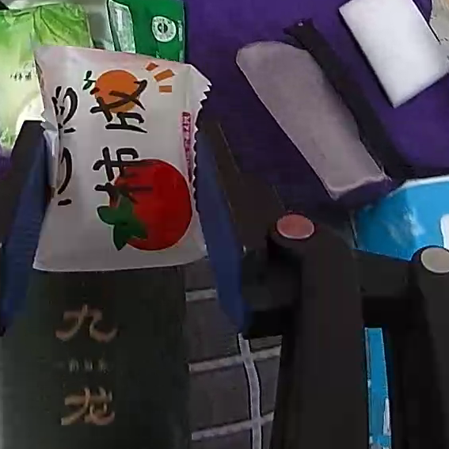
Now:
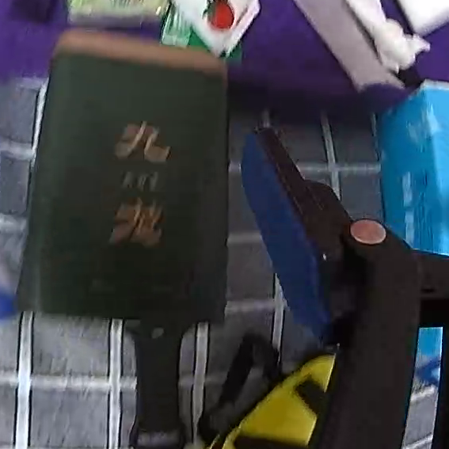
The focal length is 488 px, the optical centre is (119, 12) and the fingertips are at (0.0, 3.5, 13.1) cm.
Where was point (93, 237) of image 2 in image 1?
[44, 423]
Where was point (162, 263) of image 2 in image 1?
[117, 438]
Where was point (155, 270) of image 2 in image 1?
[111, 447]
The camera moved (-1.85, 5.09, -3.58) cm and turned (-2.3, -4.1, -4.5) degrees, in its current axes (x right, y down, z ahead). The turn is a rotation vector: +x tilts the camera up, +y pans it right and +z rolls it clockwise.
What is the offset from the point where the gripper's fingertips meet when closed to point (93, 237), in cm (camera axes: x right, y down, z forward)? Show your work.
Same point in image 1: (44, 423)
Lens distortion: too large to triangulate
Depth ≈ 16.3 cm
Right of the camera ≈ -0.9 cm
Down from the camera ≈ 8.1 cm
From the fingertips = (right, down, depth) - fingertips = (-0.9, 8.1, 16.3) - (0.0, 3.5, 13.1) = (-0.9, 4.6, 3.2) cm
Between the fingers? no
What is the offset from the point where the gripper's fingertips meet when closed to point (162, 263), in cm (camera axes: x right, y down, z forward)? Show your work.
Same point in image 1: (117, 438)
Lens distortion: too large to triangulate
Depth ≈ 16.1 cm
Right of the camera ≈ 1.6 cm
Down from the camera ≈ 9.2 cm
From the fingertips = (right, down, depth) - fingertips = (1.6, 9.2, 16.1) - (0.0, 3.5, 13.1) = (1.6, 5.7, 3.0) cm
Between the fingers? no
